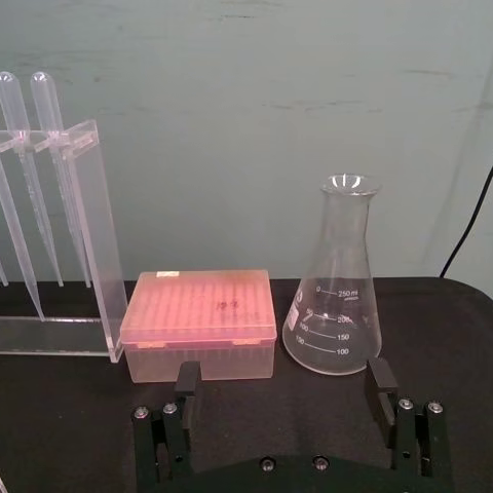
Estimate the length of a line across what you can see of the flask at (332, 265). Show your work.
Real size: about 16.0 cm
Endpoints: (332, 176), (332, 375)
Apparent size = 375 - 176 = 199 px
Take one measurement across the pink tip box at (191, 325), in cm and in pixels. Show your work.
Real size: about 11.7 cm
Endpoints: (121, 328), (275, 323)
Apparent size = sqrt((275 - 121)^2 + (328 - 323)^2) = 154 px
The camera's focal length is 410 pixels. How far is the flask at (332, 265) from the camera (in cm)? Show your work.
Distance = focal length * real size / apparent size = 410 * 16.0 / 199 = 33.0 cm
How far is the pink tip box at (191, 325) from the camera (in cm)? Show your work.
Distance = focal length * real size / apparent size = 410 * 11.7 / 154 = 31.1 cm
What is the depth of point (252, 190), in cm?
72.1
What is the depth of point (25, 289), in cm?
43.2
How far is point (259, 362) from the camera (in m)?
0.320
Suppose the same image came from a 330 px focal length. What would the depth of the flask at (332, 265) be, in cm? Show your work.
Distance = focal length * real size / apparent size = 330 * 16.0 / 199 = 26.5 cm
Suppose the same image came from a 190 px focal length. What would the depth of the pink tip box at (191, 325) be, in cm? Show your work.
Distance = focal length * real size / apparent size = 190 * 11.7 / 154 = 14.4 cm
